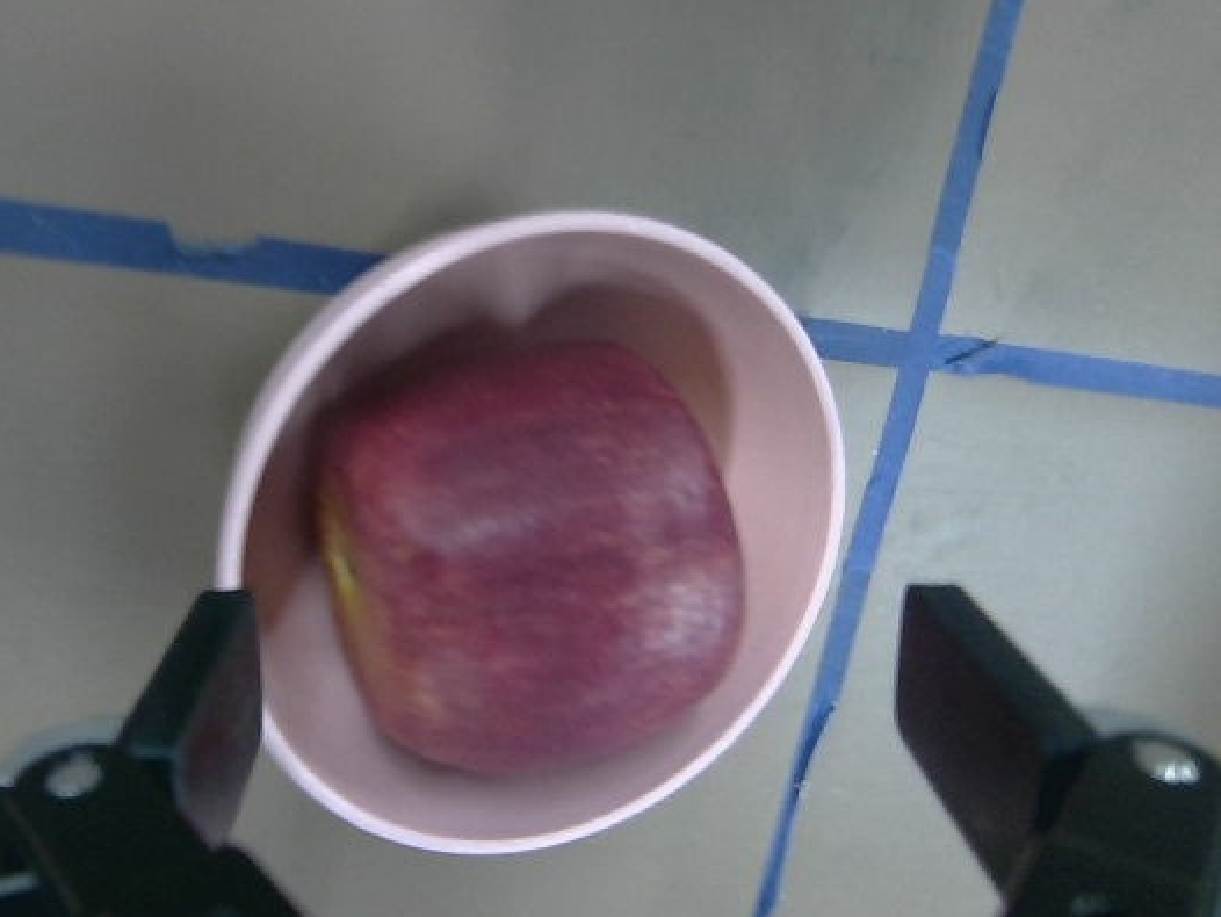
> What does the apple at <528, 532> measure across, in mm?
roughly 75mm
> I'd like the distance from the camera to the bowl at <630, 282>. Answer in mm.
roughly 209mm
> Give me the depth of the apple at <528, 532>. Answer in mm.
roughly 187mm
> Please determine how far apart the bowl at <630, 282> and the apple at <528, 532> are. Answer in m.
roughly 0.05m
